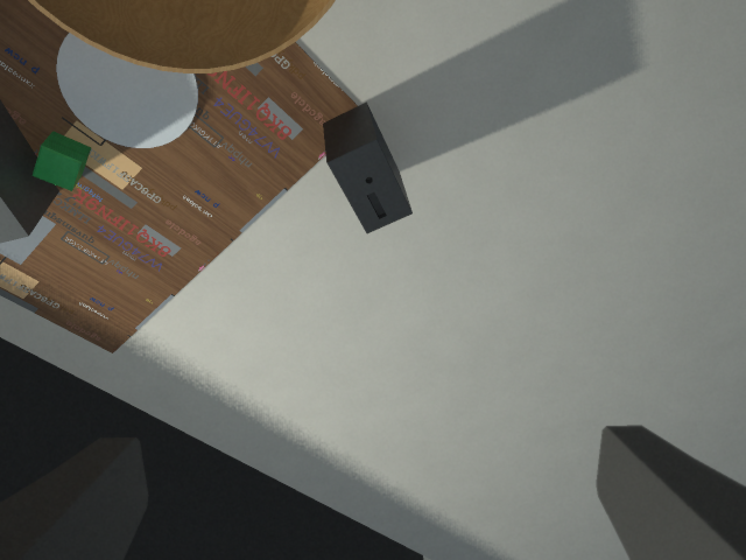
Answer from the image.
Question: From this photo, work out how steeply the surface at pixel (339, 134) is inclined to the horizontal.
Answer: 90 degrees

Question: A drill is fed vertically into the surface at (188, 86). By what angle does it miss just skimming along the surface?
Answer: 90 degrees

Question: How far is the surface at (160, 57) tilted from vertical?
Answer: 12 degrees

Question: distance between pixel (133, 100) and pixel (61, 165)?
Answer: 0.075 metres

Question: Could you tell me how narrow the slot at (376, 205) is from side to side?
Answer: 0.007 metres

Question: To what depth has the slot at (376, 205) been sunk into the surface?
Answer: 0.006 metres

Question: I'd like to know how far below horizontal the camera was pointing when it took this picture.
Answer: 52 degrees

